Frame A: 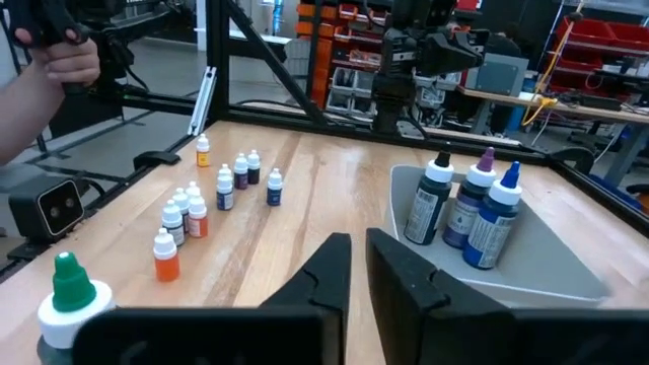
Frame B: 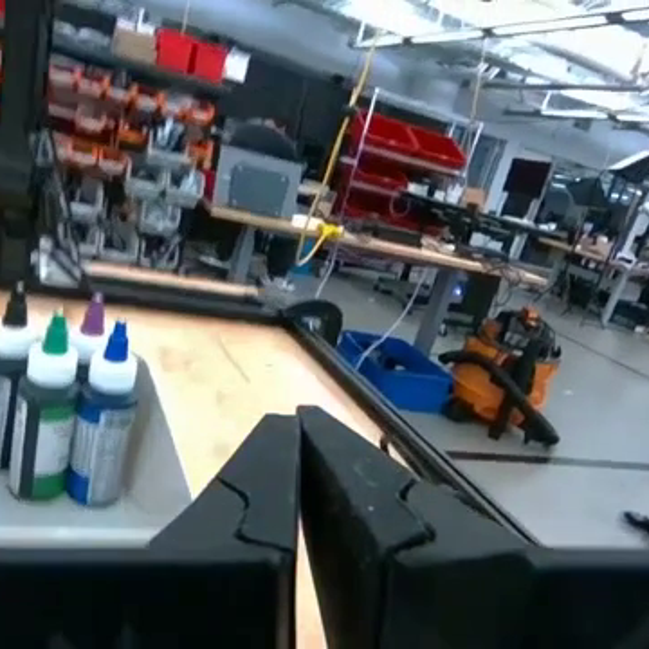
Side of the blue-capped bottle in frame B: left.
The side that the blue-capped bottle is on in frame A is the right.
